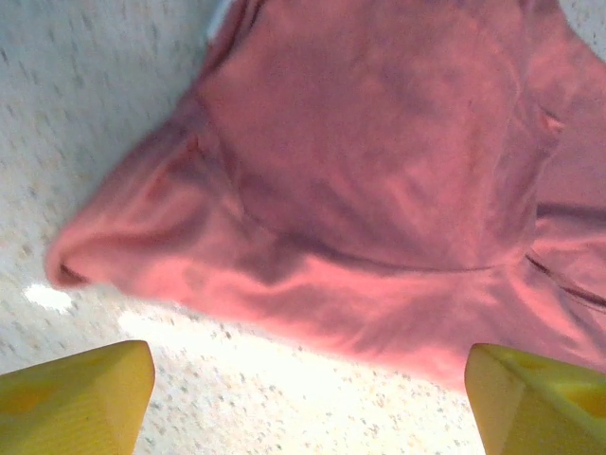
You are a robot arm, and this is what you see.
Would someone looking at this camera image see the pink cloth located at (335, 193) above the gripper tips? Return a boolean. true
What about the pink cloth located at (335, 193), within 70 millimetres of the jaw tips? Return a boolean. false
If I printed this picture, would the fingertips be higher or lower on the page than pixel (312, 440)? higher
